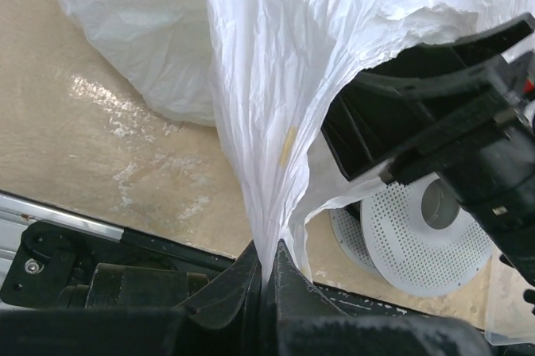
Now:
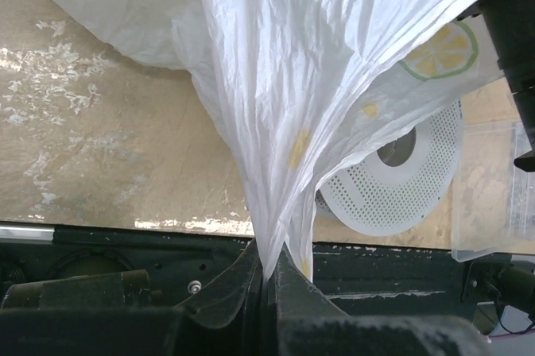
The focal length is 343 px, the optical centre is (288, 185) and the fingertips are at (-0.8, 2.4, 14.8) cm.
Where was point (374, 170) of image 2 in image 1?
[415, 227]
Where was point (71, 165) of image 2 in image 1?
[151, 177]
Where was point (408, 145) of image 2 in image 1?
[450, 214]
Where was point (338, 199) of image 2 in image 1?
[379, 249]
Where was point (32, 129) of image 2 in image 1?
[129, 142]
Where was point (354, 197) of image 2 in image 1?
[395, 251]
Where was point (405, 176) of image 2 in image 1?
[445, 240]
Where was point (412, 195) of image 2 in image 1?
[450, 261]
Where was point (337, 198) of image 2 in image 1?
[379, 248]
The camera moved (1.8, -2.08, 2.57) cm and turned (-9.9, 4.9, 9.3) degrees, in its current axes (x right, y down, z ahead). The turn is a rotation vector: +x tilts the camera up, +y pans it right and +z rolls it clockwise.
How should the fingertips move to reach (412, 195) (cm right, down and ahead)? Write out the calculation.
Same point in image 1: (450, 261)
Lens distortion: small
Without the rotation = (450, 261) rotated by (9.9, -4.9, -9.3) degrees = (418, 176)
Parallax in y = 176 - 195 = -19 px
Pixels from centre = 176 - 185 = -9 px
Depth = (focal length × move down - pixels from centre × move ahead) / parallax = (343 × (-2.08) - (-9) × 2.57) / (-19) = (-713.44 - (-23.13)) / (-19) = -690.31 / (-19) = 36.3 cm
Right of the camera = (x - centre x) × depth / focal length = (412 - 288) × 36.3 / 343 = 13.1 cm
Down from the camera = (y - centre y) × depth / focal length = (195 - 185) × 36.3 / 343 = 1.1 cm
From the fingertips = (right, down, depth) - fingertips = (13.1, 1.1, 36.3) - (-0.8, 2.4, 14.8) = (13.9, -1.3, 21.5) cm
Would the fingertips close on that exact spot? no
